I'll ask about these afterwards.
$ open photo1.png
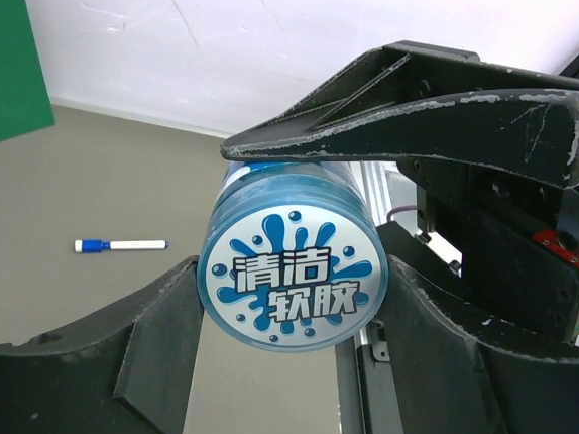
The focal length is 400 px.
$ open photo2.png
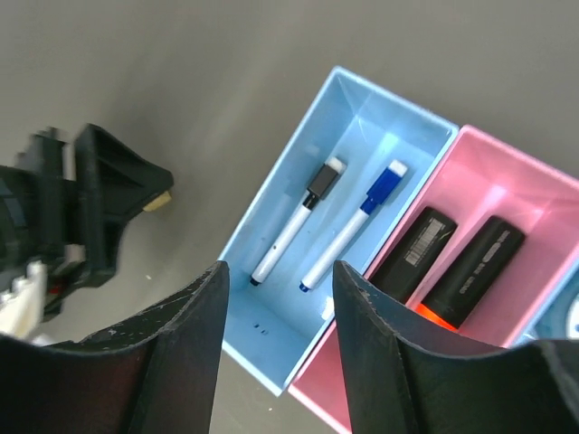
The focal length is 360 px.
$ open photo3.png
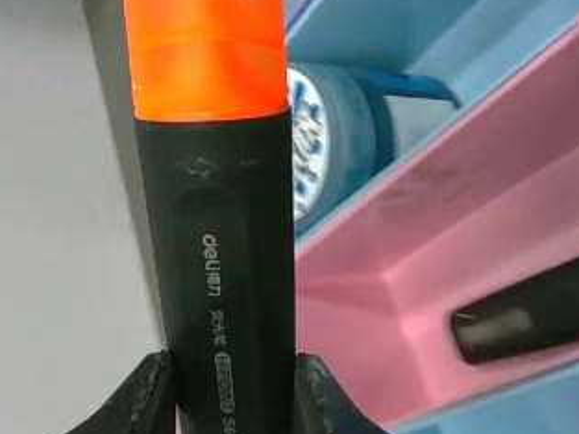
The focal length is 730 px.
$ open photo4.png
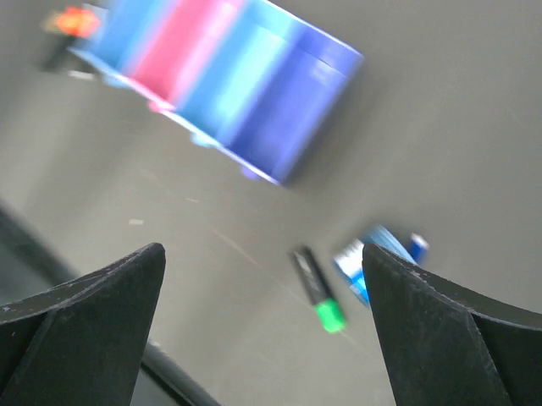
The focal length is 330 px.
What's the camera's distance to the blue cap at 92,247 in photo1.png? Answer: about 48.9 centimeters
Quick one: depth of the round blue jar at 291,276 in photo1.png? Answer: about 13.1 centimeters
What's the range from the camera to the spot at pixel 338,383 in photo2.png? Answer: about 21.8 centimeters
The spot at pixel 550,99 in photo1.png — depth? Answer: about 10.2 centimeters
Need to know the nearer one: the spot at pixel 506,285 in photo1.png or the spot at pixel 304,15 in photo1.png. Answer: the spot at pixel 506,285 in photo1.png
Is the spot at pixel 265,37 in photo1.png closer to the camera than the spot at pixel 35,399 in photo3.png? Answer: nope
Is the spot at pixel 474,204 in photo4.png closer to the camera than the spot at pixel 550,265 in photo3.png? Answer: nope
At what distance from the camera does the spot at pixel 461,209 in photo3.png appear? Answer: about 28.6 centimeters
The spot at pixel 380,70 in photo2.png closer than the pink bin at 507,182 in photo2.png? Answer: nope
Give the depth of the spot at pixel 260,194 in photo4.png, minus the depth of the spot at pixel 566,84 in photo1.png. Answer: 32.6 centimeters
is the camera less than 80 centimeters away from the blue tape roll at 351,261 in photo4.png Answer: yep
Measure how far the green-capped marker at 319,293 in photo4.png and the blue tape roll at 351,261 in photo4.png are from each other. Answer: about 6.9 centimeters
